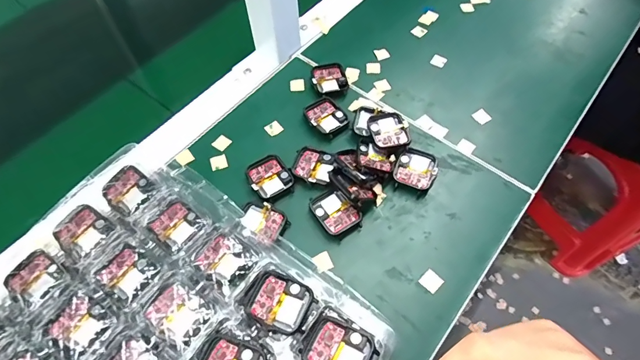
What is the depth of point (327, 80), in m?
0.432
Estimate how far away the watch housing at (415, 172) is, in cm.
37.5
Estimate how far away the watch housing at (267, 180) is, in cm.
37.2
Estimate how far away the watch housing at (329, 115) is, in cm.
41.1
